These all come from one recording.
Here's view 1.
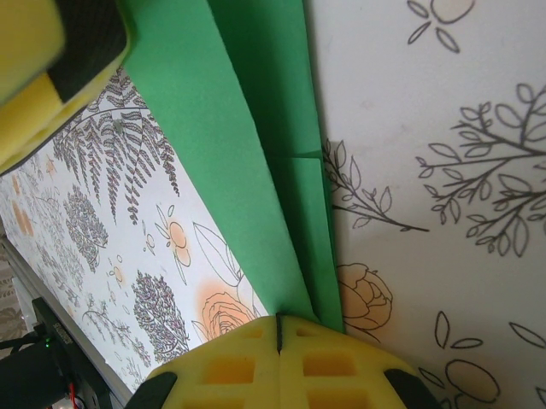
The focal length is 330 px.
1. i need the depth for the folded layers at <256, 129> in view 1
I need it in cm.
The distance between the lens and the folded layers at <256, 129> in view 1 is 7.0 cm.
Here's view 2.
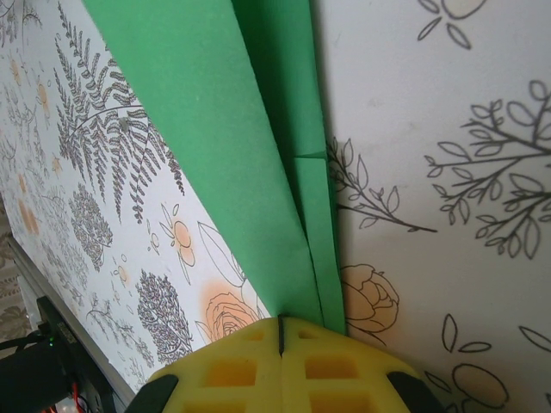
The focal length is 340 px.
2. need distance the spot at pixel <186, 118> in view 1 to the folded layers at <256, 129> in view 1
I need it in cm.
The actual distance between the spot at pixel <186, 118> in view 1 and the folded layers at <256, 129> in view 1 is close to 1.9 cm.
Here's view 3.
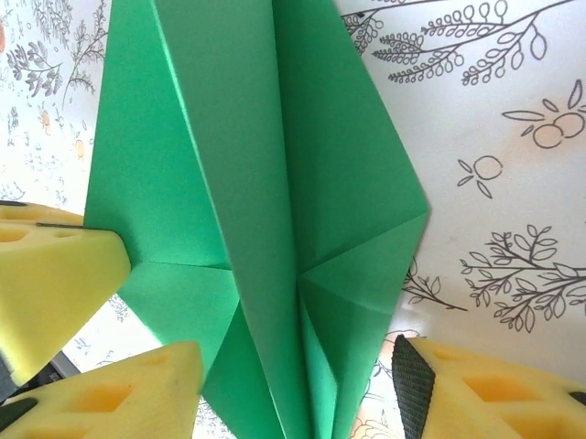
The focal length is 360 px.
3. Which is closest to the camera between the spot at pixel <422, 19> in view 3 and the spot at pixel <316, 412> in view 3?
Between the spot at pixel <316, 412> in view 3 and the spot at pixel <422, 19> in view 3, the nearer to the camera turns out to be the spot at pixel <422, 19> in view 3.
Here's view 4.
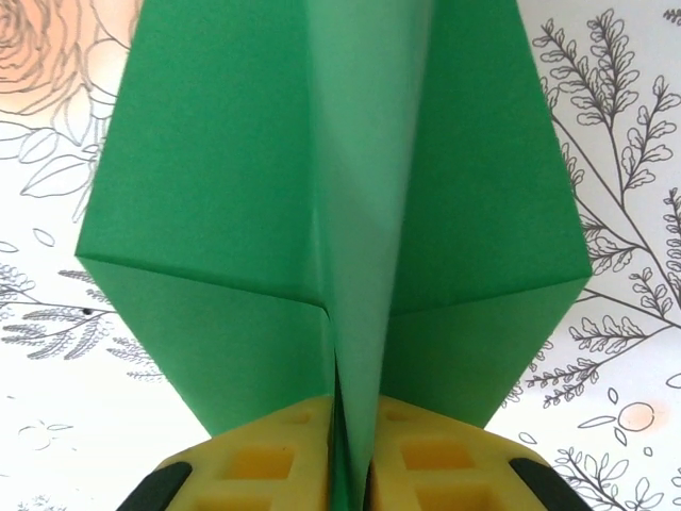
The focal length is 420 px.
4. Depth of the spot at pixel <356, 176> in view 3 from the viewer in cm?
The depth of the spot at pixel <356, 176> in view 3 is 9.7 cm.
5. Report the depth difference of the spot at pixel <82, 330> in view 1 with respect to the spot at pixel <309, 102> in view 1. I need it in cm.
Relative to the spot at pixel <309, 102> in view 1, the spot at pixel <82, 330> in view 1 is further back by 22.7 cm.
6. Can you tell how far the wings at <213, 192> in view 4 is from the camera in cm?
In camera coordinates, the wings at <213, 192> in view 4 has a depth of 7.5 cm.
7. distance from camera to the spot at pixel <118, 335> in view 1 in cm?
Measured from the camera, the spot at pixel <118, 335> in view 1 is 21.5 cm away.
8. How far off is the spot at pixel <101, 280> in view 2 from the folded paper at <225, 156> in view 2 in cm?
The folded paper at <225, 156> in view 2 and the spot at pixel <101, 280> in view 2 are 18.2 cm apart.
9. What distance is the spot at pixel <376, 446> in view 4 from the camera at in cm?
The spot at pixel <376, 446> in view 4 appears at a camera distance of 6.7 cm.
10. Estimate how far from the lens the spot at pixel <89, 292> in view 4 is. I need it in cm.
The distance from the camera to the spot at pixel <89, 292> in view 4 is 10.0 cm.
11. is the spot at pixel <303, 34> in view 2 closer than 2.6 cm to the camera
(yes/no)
no
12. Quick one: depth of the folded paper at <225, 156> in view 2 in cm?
From where the picture was taken, the folded paper at <225, 156> in view 2 is about 7.7 cm away.
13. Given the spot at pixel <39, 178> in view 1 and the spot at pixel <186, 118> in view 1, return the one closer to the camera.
Of the spot at pixel <39, 178> in view 1 and the spot at pixel <186, 118> in view 1, the shallower in depth is the spot at pixel <186, 118> in view 1.
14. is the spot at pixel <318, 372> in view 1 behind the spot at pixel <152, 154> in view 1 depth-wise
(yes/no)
no
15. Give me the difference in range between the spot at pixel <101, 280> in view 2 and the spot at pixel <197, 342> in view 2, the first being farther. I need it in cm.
Measured from the camera, the spot at pixel <101, 280> in view 2 sits behind the spot at pixel <197, 342> in view 2 by 7.8 cm.
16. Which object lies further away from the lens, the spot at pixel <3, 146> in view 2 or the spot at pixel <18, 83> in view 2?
Out of the spot at pixel <3, 146> in view 2 and the spot at pixel <18, 83> in view 2, the one further from the camera is the spot at pixel <3, 146> in view 2.
